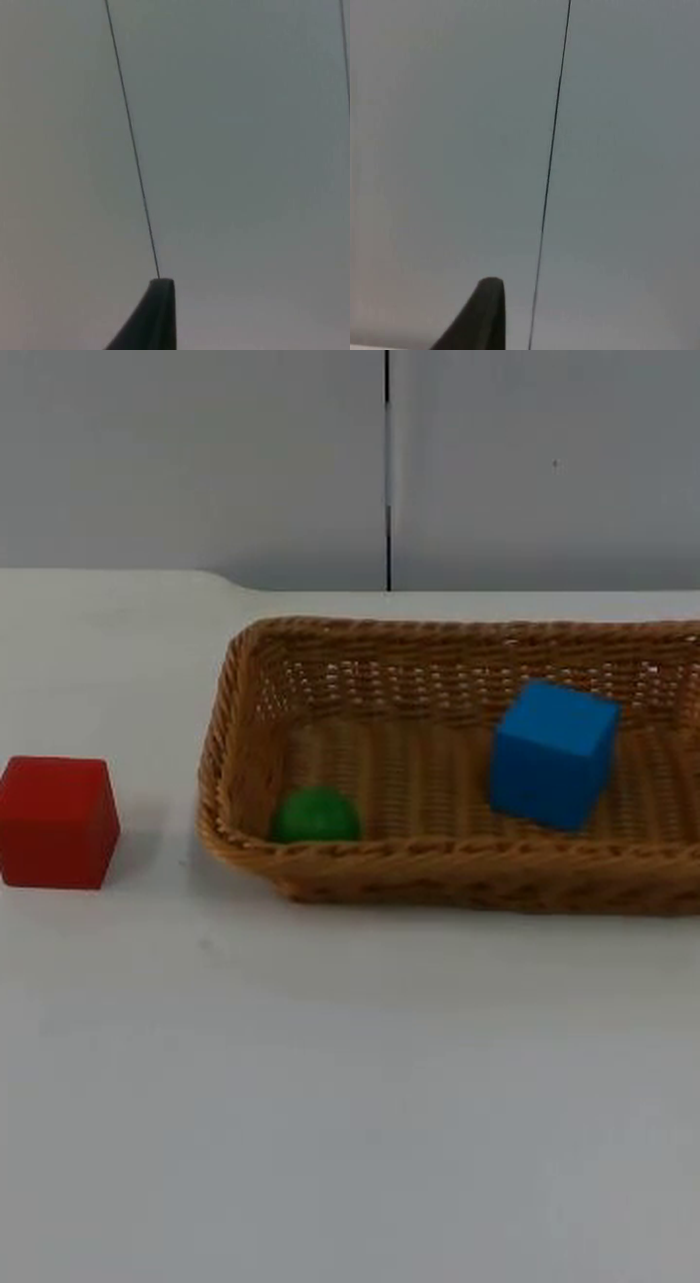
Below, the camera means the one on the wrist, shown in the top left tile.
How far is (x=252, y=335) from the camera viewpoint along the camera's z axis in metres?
0.90

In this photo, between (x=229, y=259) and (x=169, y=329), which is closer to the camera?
(x=169, y=329)

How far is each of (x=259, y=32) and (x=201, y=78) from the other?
0.418 feet

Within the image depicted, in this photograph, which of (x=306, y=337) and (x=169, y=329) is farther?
(x=306, y=337)

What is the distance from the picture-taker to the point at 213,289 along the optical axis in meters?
0.88

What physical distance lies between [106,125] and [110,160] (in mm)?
66

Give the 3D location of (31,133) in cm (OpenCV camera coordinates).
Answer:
(-26.6, -7.8, 84.5)

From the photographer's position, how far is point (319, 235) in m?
0.85

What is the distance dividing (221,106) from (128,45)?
0.20 m

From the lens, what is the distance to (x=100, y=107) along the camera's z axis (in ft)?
2.72

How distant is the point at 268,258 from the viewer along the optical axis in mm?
862

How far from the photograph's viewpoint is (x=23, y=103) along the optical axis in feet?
2.74

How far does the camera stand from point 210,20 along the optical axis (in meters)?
0.79

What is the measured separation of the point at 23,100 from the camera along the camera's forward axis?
835mm

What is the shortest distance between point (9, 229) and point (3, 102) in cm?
24.2

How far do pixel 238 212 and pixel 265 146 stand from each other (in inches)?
5.20

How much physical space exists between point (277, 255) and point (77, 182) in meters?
0.41

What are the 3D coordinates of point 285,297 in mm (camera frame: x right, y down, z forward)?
(217, 241, 878)

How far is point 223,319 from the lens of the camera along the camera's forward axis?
0.89 metres

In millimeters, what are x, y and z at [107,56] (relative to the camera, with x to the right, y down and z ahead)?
(-121, -213, 813)
